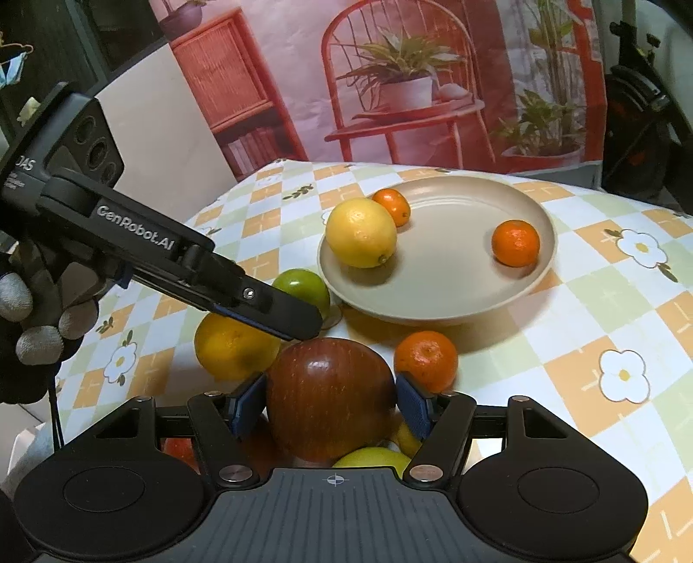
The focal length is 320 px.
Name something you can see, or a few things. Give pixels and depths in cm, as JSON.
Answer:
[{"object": "red apple", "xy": [328, 398], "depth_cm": 11.8}, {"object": "large lemon", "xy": [360, 232], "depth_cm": 23.6}, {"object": "printed backdrop", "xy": [390, 86], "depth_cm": 68.2}, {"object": "green apple", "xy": [303, 285], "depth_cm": 22.2}, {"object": "checked flower tablecloth", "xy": [607, 325], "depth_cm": 15.5}, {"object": "beige plate", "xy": [438, 299], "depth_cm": 21.9}]

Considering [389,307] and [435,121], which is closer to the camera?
[389,307]

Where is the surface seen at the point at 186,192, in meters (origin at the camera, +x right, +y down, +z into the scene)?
(-0.577, -0.435, 1.140)

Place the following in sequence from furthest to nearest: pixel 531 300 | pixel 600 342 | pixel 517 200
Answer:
pixel 517 200, pixel 531 300, pixel 600 342

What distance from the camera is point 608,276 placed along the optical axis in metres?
0.177

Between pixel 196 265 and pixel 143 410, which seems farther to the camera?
pixel 196 265

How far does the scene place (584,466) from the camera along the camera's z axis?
0.156 feet

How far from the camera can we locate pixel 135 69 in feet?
2.548

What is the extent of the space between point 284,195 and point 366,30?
1.760ft

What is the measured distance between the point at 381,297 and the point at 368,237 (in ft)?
0.149

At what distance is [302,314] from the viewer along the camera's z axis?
5.73 inches

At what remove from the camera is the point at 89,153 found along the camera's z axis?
0.133 meters

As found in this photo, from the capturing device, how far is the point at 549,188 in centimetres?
28.2

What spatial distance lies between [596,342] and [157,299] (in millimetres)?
441

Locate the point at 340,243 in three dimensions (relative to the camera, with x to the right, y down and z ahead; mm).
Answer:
(7, -46, 246)

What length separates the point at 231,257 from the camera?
0.373 meters

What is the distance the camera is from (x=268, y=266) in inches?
12.96

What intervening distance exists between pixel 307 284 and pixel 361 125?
70.8cm
